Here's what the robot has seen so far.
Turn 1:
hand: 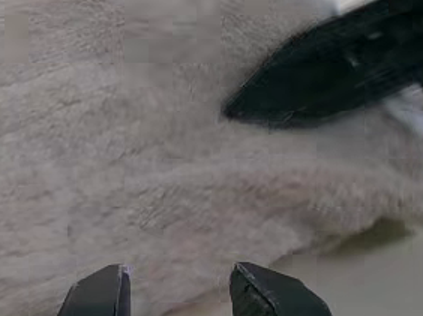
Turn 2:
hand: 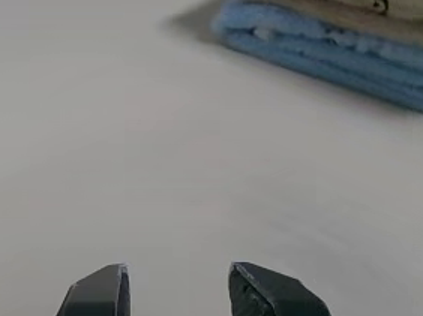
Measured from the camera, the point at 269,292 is 81 millimetres away.
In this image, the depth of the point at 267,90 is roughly 350 millimetres.
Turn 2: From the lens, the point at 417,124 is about 343 millimetres away.
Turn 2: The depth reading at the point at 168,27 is 411 millimetres.
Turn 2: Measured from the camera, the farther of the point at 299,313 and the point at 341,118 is the point at 341,118.
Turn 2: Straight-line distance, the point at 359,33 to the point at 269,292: 310 millimetres.
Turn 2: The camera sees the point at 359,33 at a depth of 368 millimetres.
